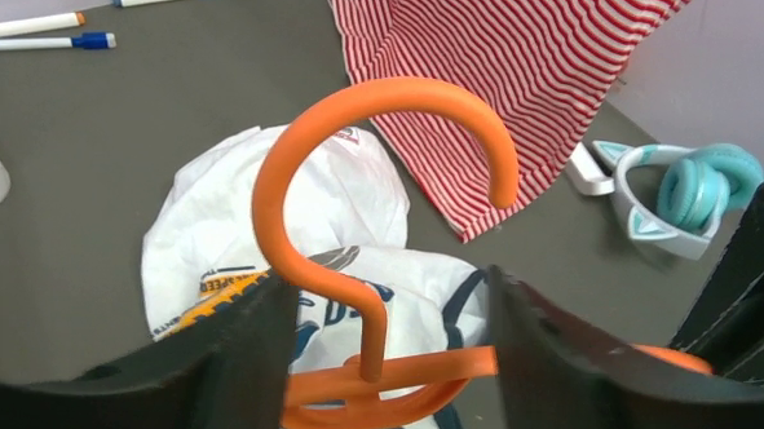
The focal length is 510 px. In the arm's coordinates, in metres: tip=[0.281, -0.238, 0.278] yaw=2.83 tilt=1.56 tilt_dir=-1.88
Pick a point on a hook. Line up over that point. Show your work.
Hook: pixel (365, 100)
Going straight down, the gripper lands at: (391, 279)
Offset right in the image ≈ -0.021 m
Offset up in the image ≈ -0.006 m (measured parallel to the ground, though from here the point appears above the landing spot)
Image right, in the arm's axes = (cos(yaw), sin(yaw)) = (cos(2.83), sin(2.83)) = (-0.952, 0.307)
Image up, in the arm's axes = (-sin(yaw), cos(yaw)) = (-0.307, -0.952)
Move = offset right · image right + offset up · image up = -0.021 · (-0.952, 0.307) + (-0.006) · (-0.307, -0.952) = (0.022, -0.001) m
Target = tip + move = (0.281, -0.238) + (0.022, -0.001) = (0.303, -0.239) m
Length of the move = √(0.022² + (-0.001)²) = 0.022 m
Lined up already (within 0.02 m)? 0.022 ≥ 0.02, so no
